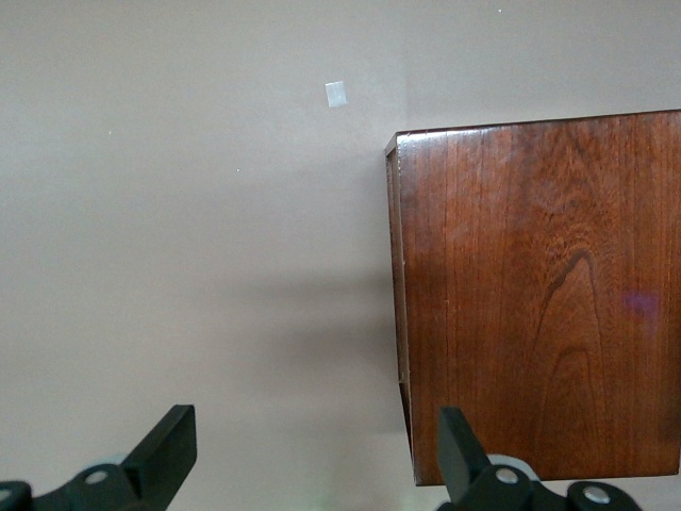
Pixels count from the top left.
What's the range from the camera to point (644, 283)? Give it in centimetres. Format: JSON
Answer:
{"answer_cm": 36.0}
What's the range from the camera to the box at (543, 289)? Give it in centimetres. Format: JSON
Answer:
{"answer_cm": 36.4}
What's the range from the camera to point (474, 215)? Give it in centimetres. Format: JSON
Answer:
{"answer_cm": 35.4}
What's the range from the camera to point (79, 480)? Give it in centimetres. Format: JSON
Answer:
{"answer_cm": 10.4}
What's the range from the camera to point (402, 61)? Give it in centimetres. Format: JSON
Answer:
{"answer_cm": 52.5}
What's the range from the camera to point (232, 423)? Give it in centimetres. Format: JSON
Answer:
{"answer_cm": 63.0}
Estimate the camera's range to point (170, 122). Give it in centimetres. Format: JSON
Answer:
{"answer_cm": 55.0}
